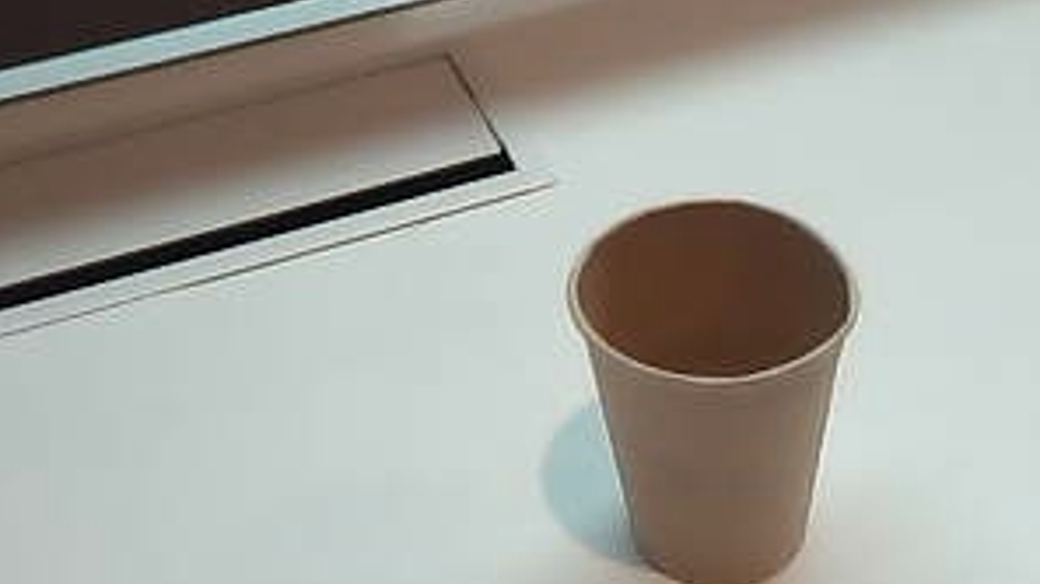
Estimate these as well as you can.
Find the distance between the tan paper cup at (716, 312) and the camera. About 457 mm
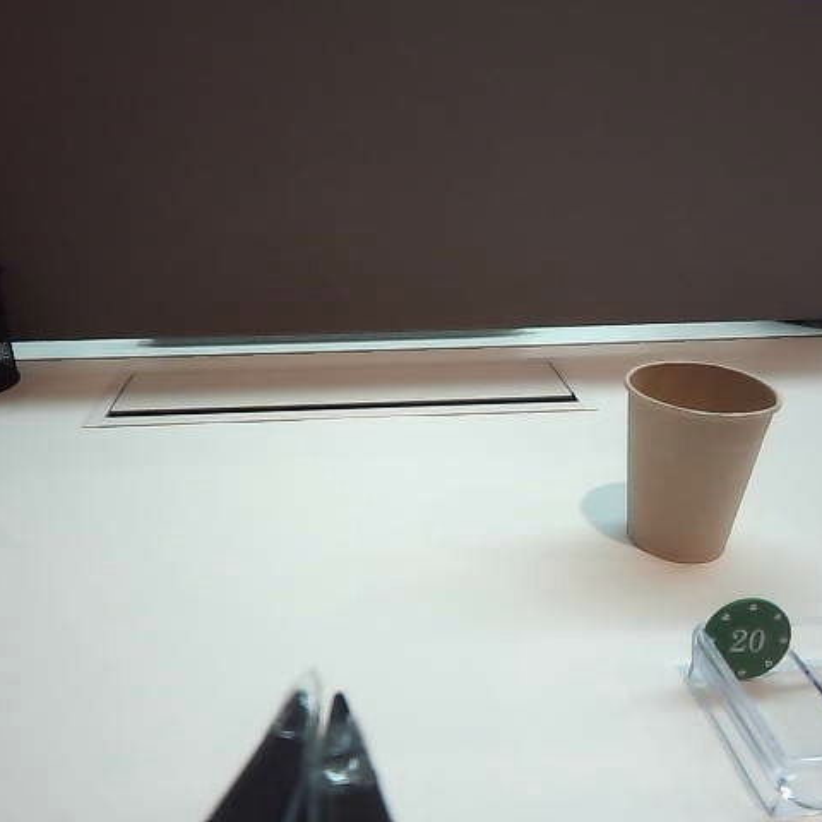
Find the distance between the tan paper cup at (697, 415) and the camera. About 375 mm
